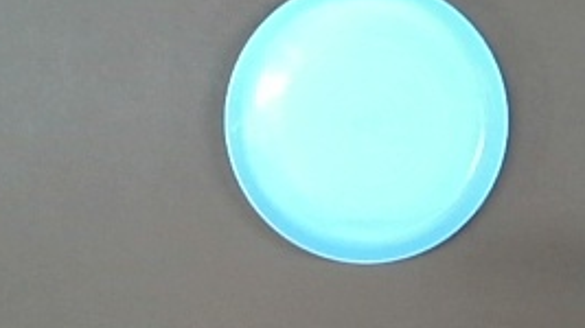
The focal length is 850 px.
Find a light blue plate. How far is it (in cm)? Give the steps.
Location: (366, 121)
Endpoints: (226, 121), (507, 121)
Size in pixels = 507 - 226 = 281 px
True size ≈ 18.4 cm
Depth = focal length × true size / size in pixels = 850 × 18.4 / 281 = 55.7 cm
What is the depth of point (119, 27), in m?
0.558
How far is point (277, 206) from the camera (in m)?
0.571
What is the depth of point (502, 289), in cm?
59.6
